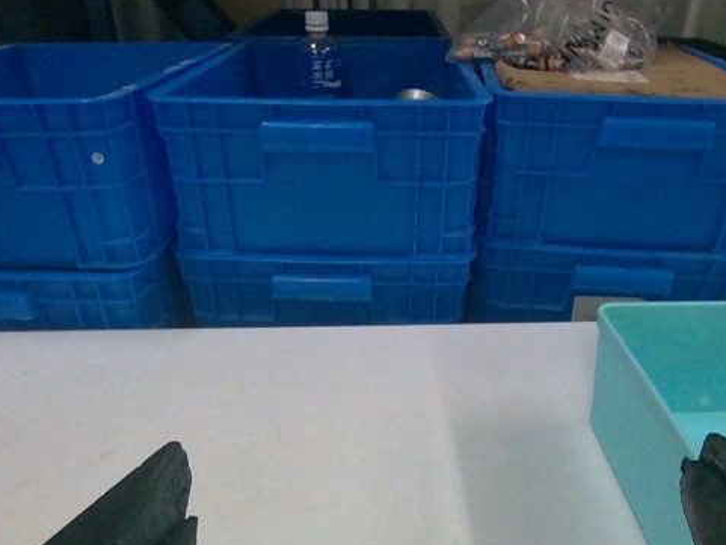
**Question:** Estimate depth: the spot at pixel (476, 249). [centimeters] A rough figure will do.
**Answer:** 63 cm

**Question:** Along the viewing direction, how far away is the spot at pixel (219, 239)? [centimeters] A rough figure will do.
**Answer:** 62 cm

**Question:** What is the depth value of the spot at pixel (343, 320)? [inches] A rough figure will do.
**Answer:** 26 in

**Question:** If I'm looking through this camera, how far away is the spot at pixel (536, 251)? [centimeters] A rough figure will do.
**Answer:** 64 cm

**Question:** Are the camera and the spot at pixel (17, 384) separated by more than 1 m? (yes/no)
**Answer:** no

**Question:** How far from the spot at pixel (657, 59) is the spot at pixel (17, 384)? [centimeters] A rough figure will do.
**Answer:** 84 cm

